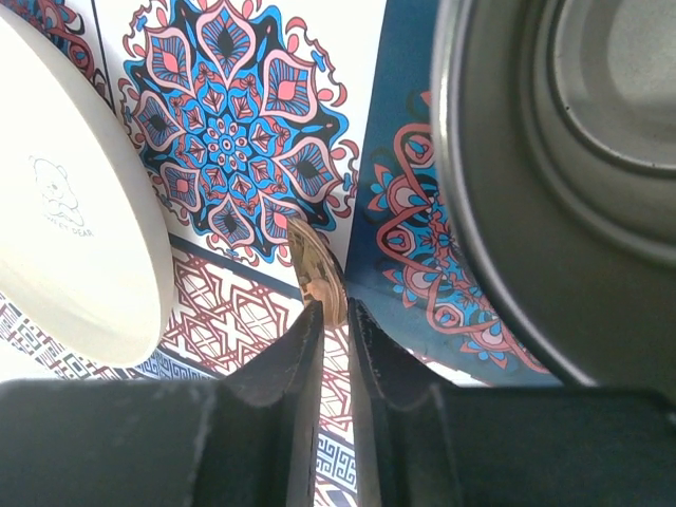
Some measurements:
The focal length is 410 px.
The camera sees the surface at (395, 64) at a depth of 12 cm.
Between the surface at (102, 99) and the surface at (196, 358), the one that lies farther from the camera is the surface at (196, 358).
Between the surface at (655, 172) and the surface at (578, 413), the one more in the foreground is the surface at (578, 413).
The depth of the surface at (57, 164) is 21 cm.
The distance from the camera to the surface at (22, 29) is 15 cm.
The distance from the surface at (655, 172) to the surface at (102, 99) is 19 cm.
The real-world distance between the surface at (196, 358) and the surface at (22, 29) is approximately 18 cm.
